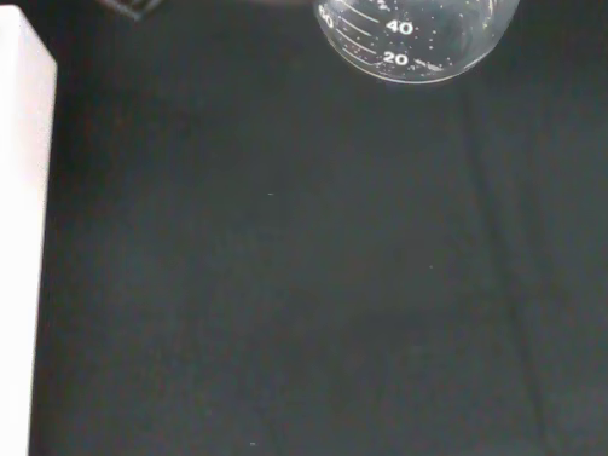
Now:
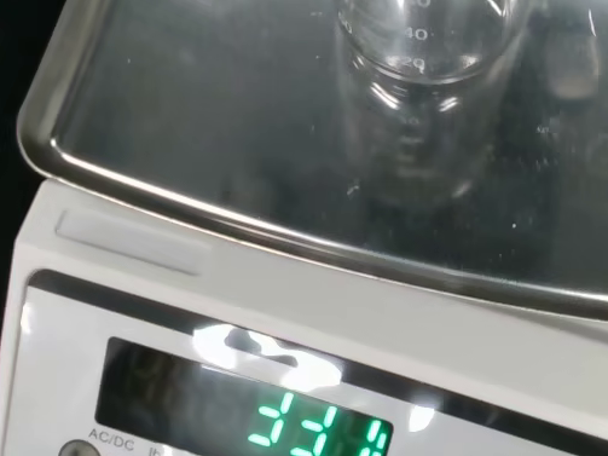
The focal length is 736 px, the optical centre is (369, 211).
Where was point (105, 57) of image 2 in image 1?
out of view
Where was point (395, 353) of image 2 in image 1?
out of view
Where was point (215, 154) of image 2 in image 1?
out of view
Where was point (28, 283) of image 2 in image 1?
out of view
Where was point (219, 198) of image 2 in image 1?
out of view
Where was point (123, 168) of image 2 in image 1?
out of view
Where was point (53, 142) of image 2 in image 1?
out of view
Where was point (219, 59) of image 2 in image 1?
out of view
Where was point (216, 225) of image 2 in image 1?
out of view
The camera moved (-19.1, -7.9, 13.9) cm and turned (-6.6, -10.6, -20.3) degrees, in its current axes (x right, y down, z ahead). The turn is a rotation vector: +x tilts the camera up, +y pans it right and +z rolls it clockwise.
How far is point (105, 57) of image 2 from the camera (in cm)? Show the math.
Match in image 1: out of view, so can't triangulate
Estimated depth ≈ 18.6 cm
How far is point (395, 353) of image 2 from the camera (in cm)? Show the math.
Match in image 1: out of view, so can't triangulate
Estimated depth ≈ 18.0 cm
